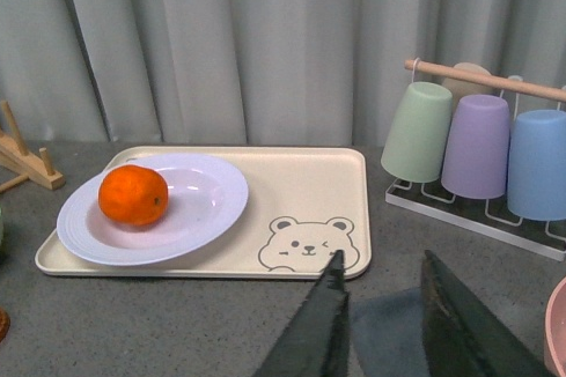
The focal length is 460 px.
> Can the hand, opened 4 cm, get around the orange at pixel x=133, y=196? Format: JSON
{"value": false}
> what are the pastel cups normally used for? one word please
drinking
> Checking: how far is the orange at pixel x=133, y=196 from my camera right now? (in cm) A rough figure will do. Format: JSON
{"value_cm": 54}
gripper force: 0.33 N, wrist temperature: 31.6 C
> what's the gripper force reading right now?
it's 0.33 N
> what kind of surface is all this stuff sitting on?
it's sitting on a dark grey tabletop in front of a grey curtain.
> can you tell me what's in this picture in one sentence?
a robot gripper is facing a table with an orange on a pale plate, a cream tray with a bear face on it, and some pastel cups hanging on a rack.
